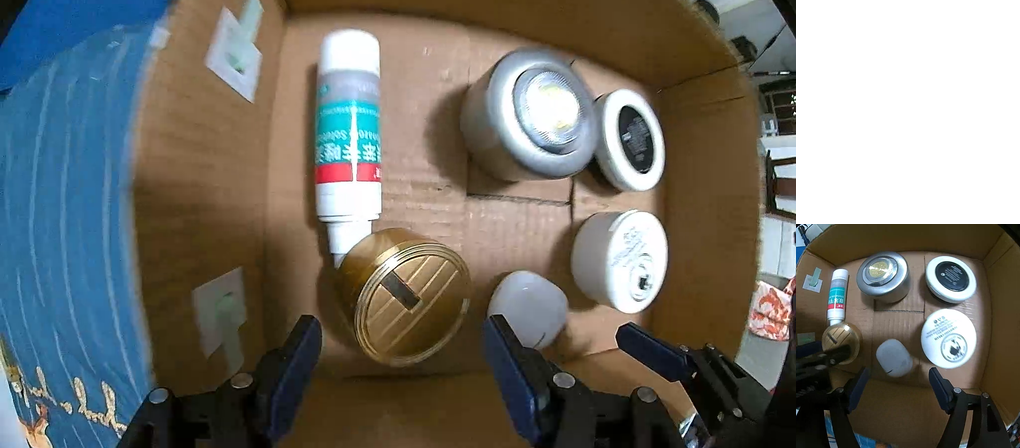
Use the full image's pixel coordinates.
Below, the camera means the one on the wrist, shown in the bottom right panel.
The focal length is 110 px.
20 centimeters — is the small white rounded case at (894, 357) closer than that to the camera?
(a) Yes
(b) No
a
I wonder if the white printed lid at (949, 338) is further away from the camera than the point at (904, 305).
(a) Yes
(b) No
b
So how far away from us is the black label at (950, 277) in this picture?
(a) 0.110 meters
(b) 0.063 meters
a
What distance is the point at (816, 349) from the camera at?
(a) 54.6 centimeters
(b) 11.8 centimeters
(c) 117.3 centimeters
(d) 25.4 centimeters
b
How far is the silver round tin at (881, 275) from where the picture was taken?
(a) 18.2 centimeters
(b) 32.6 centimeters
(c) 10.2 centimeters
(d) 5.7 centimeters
c
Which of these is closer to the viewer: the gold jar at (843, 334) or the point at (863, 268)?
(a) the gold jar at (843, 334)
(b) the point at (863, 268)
b
